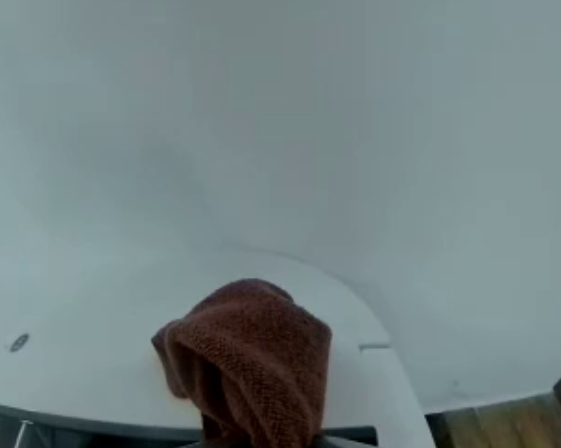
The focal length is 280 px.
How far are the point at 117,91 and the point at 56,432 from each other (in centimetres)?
27.7

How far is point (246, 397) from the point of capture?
8.3cm

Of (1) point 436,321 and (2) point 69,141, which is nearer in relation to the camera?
(2) point 69,141

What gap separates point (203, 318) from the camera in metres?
0.105

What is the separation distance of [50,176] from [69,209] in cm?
4.3

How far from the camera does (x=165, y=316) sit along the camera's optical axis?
20.9 cm

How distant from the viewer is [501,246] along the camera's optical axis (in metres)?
0.291

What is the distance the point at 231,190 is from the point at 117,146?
123 mm

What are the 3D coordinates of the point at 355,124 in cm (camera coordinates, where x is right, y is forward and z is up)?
(6.6, 24.8, 9.1)

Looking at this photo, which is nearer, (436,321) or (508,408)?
(436,321)

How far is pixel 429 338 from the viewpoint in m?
0.365

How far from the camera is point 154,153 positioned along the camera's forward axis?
0.263 metres

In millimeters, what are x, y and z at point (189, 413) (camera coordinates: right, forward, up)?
(-52, 125, -102)

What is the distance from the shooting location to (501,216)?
276 mm

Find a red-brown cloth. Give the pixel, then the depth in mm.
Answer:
(246, 354), 93 mm

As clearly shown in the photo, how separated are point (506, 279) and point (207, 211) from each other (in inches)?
15.47

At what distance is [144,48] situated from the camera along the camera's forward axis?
223 millimetres

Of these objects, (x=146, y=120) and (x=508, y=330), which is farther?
(x=508, y=330)
